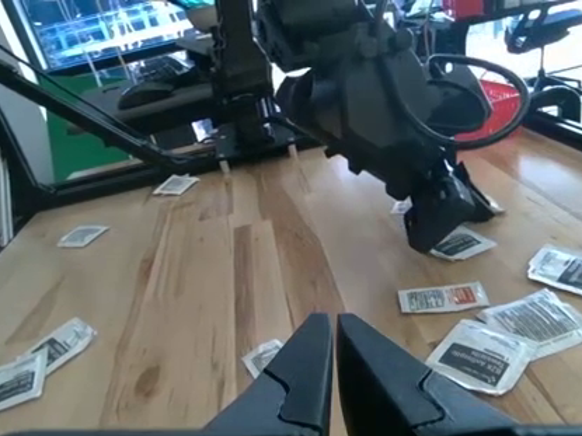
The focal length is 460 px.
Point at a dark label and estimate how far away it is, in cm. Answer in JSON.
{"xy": [469, 359], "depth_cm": 28.3}
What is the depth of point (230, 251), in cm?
47.3
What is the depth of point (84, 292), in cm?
45.6
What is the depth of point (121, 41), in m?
3.297
